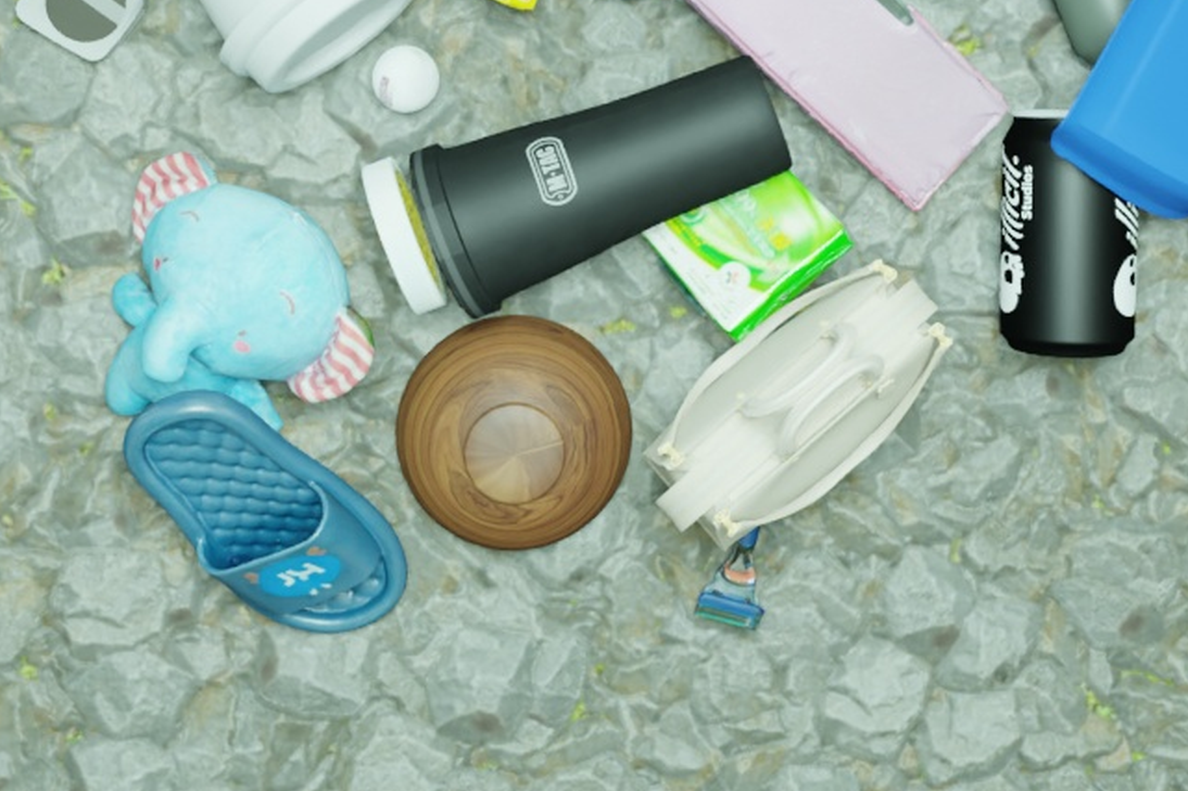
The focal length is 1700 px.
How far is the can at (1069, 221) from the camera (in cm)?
103.3
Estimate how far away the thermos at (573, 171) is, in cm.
99.5
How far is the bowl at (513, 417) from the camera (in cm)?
102.8
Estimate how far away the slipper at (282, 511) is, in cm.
100.0
